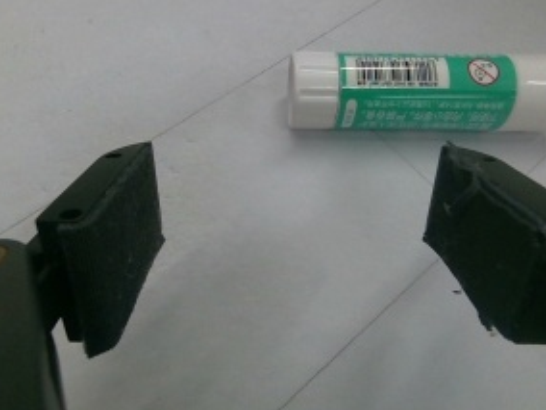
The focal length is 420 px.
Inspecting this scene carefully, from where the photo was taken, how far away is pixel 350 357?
0.389ft

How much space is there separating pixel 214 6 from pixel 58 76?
68mm

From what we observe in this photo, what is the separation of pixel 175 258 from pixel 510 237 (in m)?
0.090

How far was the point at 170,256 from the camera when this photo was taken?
128mm

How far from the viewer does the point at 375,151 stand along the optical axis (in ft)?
0.487

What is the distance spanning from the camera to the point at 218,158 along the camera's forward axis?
14.4cm

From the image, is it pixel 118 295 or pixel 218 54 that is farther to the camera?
pixel 218 54

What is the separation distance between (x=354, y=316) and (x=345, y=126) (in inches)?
2.43

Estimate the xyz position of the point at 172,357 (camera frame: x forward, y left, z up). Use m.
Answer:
(0.116, 0.028, -0.043)

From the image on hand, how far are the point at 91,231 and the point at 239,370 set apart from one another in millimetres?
65

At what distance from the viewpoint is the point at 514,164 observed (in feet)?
0.488

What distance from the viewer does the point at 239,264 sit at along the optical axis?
0.128m

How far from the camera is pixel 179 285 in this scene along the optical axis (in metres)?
0.125

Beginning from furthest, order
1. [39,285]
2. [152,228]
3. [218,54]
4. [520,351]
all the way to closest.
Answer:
[218,54] > [520,351] > [152,228] > [39,285]

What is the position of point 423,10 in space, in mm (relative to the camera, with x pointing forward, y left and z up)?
(178, -64, 82)

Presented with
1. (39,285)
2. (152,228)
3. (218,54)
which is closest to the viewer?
(39,285)

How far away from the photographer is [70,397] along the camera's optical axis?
0.361ft

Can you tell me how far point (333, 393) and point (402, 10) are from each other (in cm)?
15.3

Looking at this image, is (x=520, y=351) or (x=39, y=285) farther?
(x=520, y=351)

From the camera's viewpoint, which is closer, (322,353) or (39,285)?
(39,285)

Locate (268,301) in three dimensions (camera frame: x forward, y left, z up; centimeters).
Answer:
(12.4, 0.1, -2.9)

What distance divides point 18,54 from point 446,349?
182mm

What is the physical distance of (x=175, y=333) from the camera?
0.119 meters
